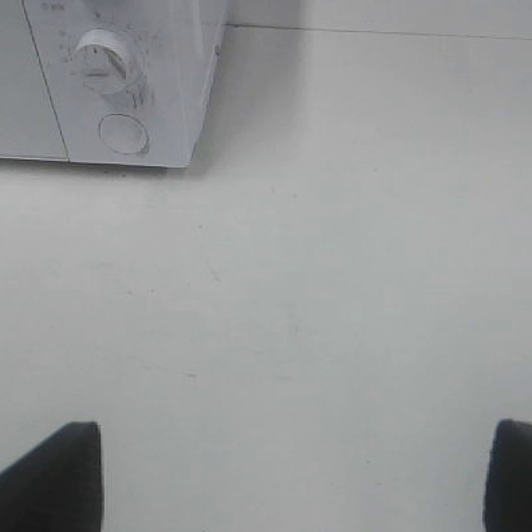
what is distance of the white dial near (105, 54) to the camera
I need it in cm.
The camera is 42.7cm from the white dial near (105, 54).

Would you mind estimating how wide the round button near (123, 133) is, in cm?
Looks like 3.5cm.

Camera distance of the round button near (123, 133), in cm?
I'd estimate 49.4cm.

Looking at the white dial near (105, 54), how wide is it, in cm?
Something like 4.0cm.

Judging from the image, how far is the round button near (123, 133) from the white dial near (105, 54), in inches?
Around 3.0in, point to point.

